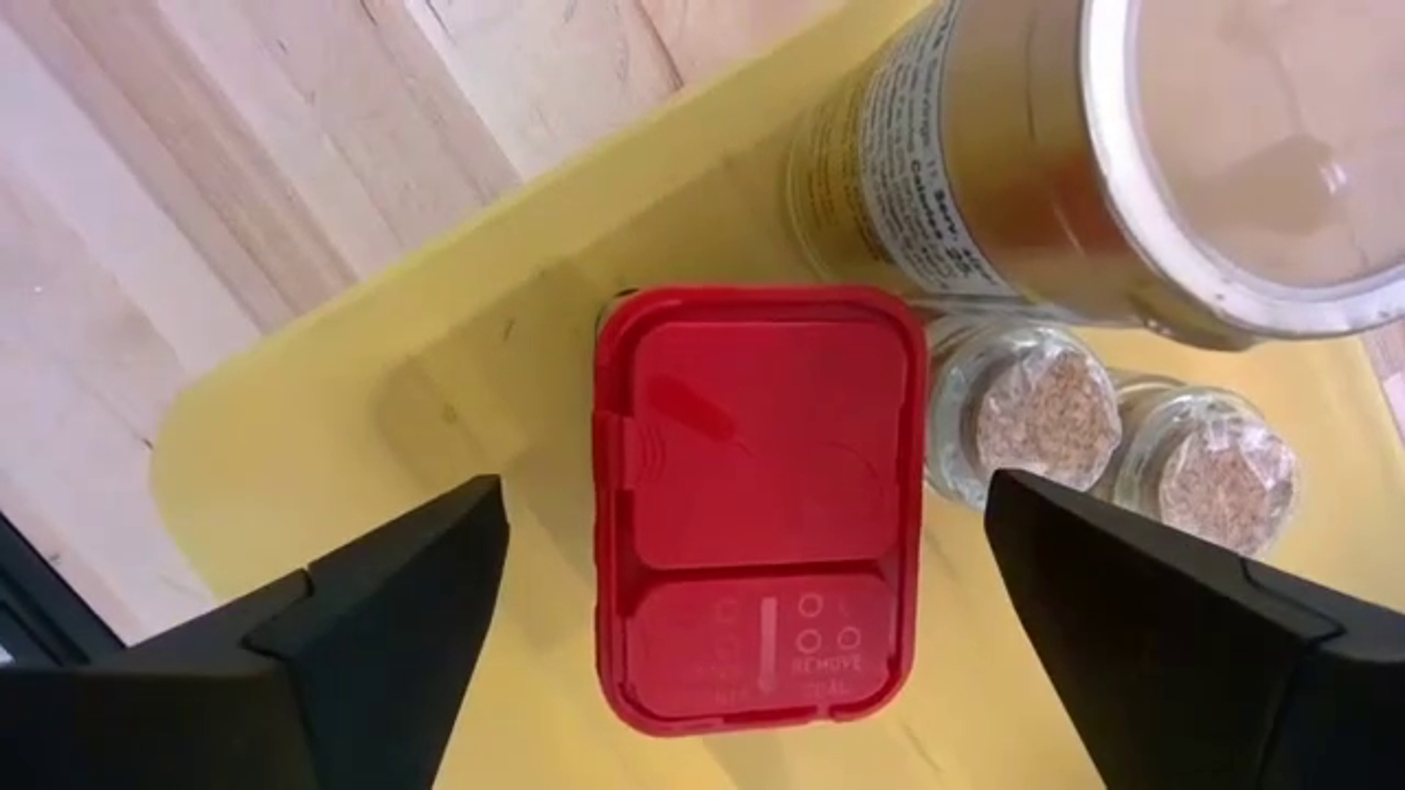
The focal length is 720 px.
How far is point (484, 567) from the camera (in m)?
0.097
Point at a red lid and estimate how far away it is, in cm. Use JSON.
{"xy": [756, 516], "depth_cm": 9.9}
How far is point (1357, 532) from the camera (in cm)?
21.5
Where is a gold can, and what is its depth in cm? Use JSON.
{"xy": [1098, 152], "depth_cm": 6.8}
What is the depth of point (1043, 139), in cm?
7.4
